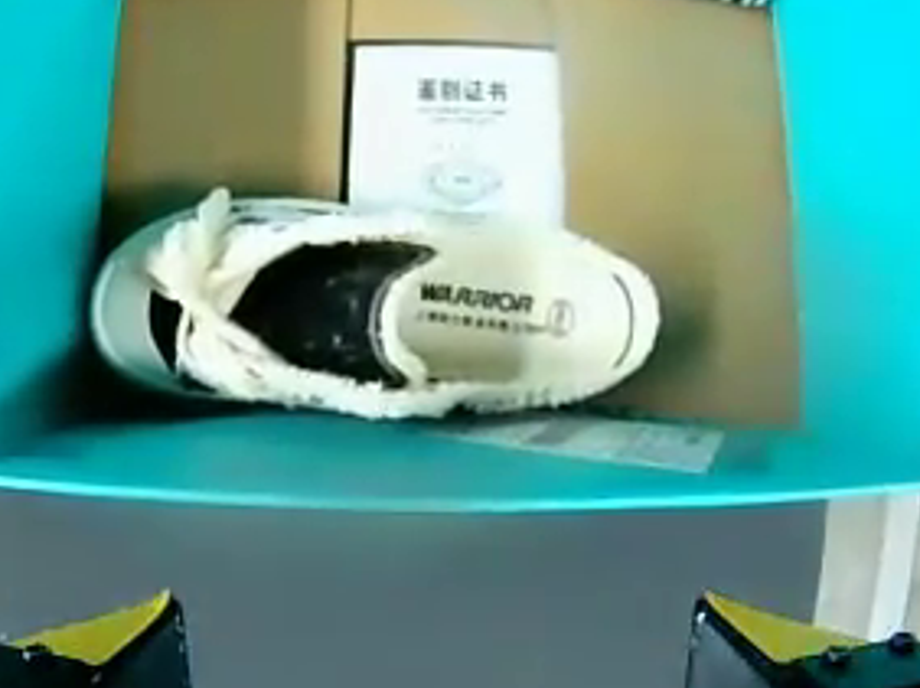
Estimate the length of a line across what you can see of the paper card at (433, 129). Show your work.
True size ≈ 11.1 cm
Endpoints: (349, 125), (561, 136)
Size in the image = √((561 − 349)² + (136 − 125)²) = 212 px
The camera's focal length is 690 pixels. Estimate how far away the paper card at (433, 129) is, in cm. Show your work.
Distance = focal length × true size / size in the image = 690 × 11.1 / 212 = 36.1 cm
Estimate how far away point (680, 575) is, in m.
0.350
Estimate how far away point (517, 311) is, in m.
0.314
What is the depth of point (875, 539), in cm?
102.5
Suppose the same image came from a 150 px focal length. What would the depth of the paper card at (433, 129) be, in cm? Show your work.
Distance = focal length × true size / size in the image = 150 × 11.1 / 212 = 7.9 cm
